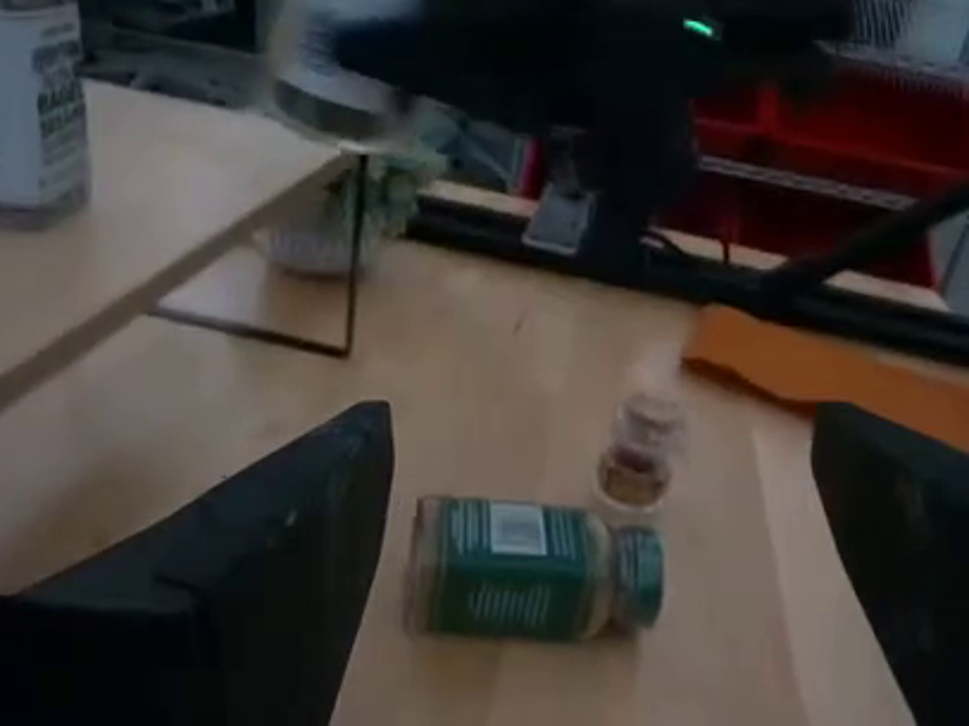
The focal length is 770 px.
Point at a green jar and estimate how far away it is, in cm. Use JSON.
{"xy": [527, 572], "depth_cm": 31.2}
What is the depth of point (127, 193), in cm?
31.6
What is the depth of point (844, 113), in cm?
201.5
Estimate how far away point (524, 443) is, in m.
0.455
